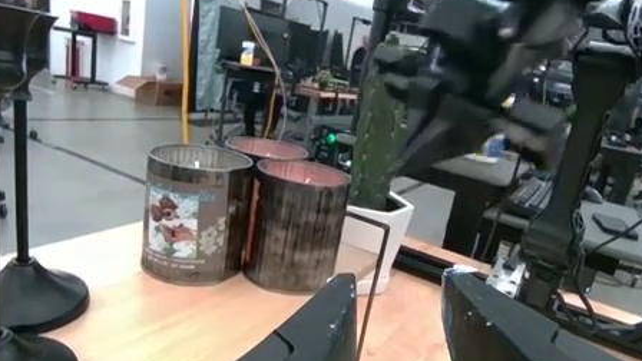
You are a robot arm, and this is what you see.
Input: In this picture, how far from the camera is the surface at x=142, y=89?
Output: 5821 mm.
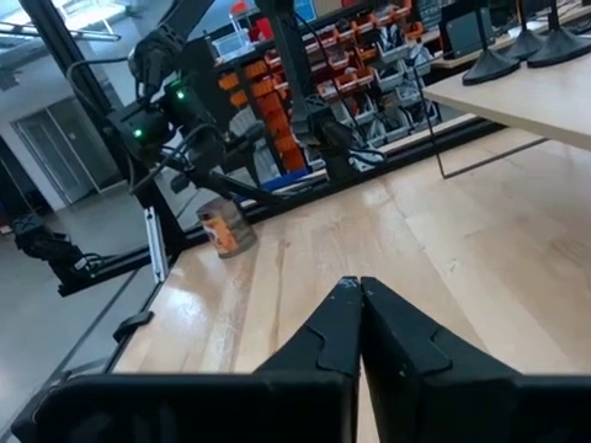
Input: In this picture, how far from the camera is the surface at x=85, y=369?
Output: 2441 mm.
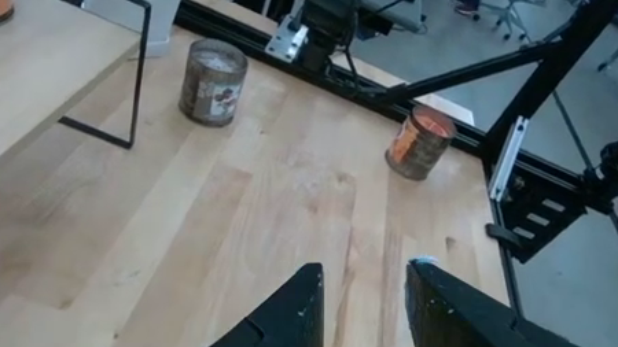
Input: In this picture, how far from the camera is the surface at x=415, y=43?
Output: 3438 mm.
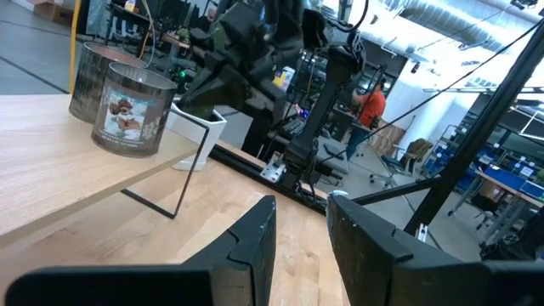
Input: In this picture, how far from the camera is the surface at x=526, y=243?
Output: 680 mm.
